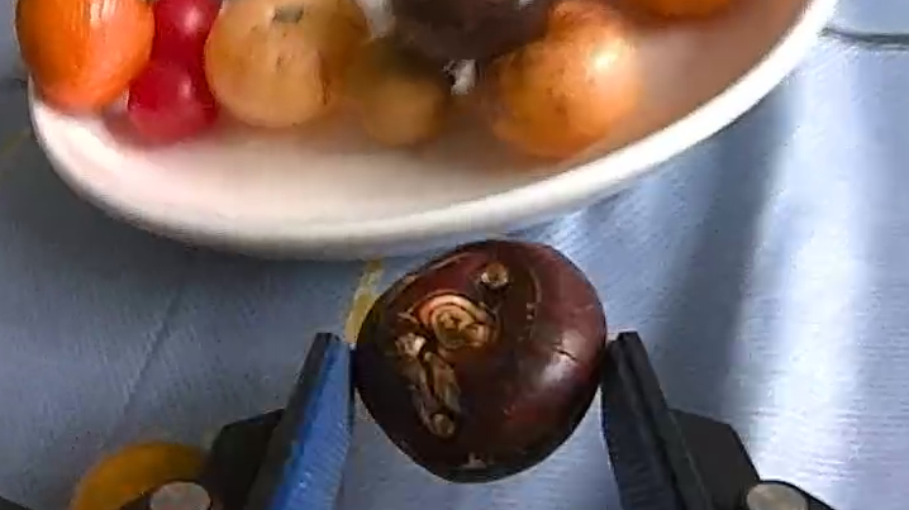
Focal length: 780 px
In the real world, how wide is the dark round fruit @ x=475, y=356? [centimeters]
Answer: 4.0 centimeters
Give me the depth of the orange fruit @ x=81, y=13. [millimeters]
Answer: 188 millimeters
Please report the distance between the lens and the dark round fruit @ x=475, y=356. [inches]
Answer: 4.4 inches
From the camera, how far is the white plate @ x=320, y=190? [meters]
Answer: 0.195 meters
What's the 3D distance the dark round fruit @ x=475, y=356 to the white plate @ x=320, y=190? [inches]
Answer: 3.7 inches
